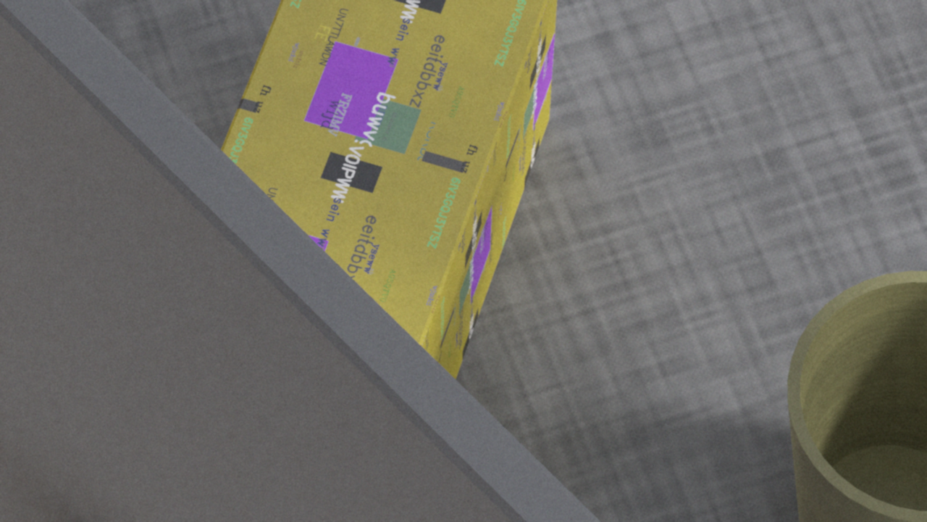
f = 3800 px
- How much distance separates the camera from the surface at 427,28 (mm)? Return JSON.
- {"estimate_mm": 930}
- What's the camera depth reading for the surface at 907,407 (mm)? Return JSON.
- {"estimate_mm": 945}
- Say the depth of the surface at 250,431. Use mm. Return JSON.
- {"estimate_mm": 531}
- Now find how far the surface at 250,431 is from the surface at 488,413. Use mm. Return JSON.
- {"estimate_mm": 68}
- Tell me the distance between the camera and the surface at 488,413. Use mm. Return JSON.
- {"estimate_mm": 471}
